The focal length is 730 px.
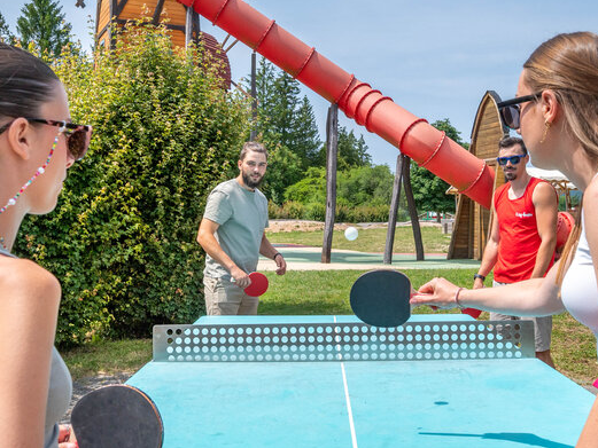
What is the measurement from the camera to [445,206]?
43571 millimetres

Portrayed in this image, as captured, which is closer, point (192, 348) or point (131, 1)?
point (192, 348)

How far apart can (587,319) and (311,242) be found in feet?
90.6

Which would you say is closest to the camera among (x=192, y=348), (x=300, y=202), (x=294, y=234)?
(x=192, y=348)

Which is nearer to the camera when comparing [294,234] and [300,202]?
[294,234]

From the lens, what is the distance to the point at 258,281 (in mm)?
5758

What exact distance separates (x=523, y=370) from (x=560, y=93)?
2101 millimetres

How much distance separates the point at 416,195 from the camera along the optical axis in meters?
46.1

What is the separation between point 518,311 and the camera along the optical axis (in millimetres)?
2531

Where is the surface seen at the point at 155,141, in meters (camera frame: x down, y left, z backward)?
(-1.13, 1.96, -9.99)

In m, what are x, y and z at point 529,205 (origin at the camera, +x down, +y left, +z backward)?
(-0.14, -1.81, -5.68)

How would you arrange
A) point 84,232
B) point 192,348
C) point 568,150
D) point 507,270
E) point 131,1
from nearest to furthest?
1. point 568,150
2. point 192,348
3. point 507,270
4. point 84,232
5. point 131,1

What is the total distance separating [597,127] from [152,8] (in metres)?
22.0

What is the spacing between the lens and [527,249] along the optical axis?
575 cm

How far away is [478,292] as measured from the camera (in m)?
2.68

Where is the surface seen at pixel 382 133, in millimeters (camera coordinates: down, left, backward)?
(-1764, -1631, -14116)

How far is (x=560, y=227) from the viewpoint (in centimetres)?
577

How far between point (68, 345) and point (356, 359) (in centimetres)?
655

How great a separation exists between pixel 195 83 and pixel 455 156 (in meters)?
5.57

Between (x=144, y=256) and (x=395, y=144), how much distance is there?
6.04m

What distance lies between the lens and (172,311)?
33.4 ft

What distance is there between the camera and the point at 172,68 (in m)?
10.5

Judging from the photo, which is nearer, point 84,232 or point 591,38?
point 591,38
